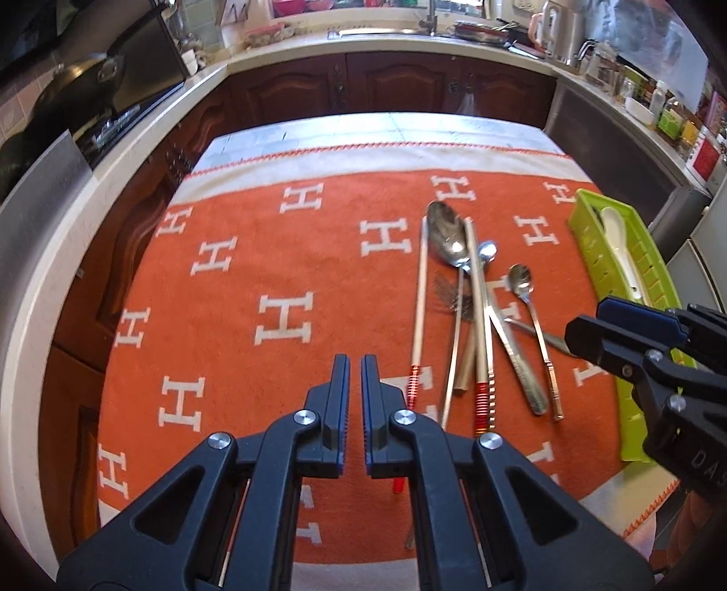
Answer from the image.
Camera-to-surface at (446, 371) range? In centimetres, please. Tell me briefly.
19.5 cm.
the depth at the surface at (211, 466)? In centimetres, please. Tell me briefly.
5.6 cm.
Taking depth into account, what's the distance between the surface at (211, 466) and the surface at (191, 389)? In centimetres, please. Tell me briefly.
approx 17.0 cm
Say which is nearer to the lens: the surface at (440, 83) or the surface at (191, 389). Tell me briefly.
The surface at (191, 389), it seems.
How much farther away does the surface at (331, 109) sit than the surface at (152, 378)? In centimetres, please. Answer in a sentence.
That's about 54.6 cm.
Give the depth of the surface at (458, 83) relative to the camera. In centimetres, please. Tell me briefly.
67.5 cm, roughly.
How distant is the surface at (440, 83) from the surface at (152, 378)? In centimetres, please. Tell me briefly.
About 99.8 cm, straight-line.
I'm wondering how far the surface at (458, 83) is from the surface at (446, 371). In centimetres, please. Tell me briefly.
Just about 91.7 cm.
